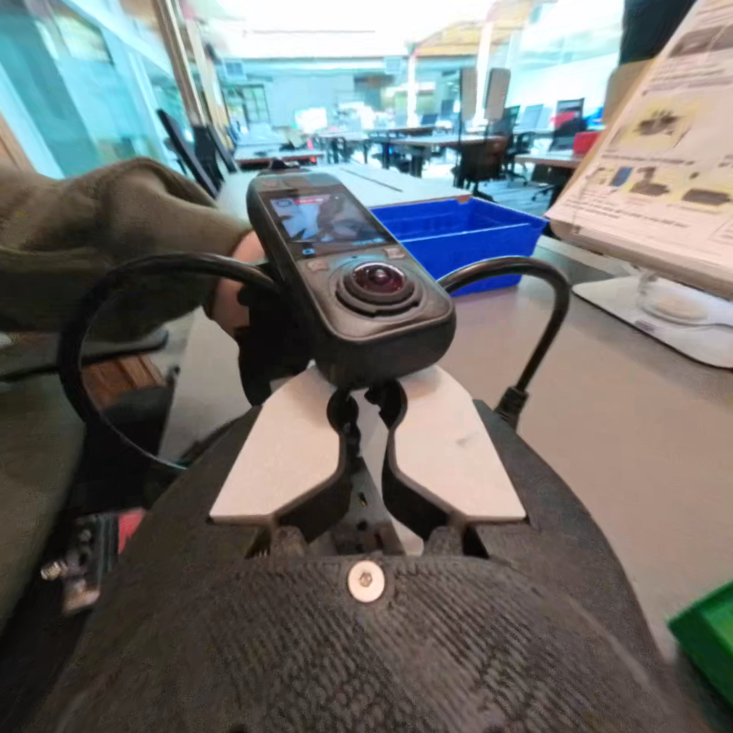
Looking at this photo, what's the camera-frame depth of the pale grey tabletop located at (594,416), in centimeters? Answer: 29.2 cm
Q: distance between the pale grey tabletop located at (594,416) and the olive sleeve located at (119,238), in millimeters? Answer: 396 mm
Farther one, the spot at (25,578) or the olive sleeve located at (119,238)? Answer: The spot at (25,578)
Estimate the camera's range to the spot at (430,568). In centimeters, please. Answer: 5.2 cm
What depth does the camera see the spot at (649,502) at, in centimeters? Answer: 22.8 cm
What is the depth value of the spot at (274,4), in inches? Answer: 176.5 in
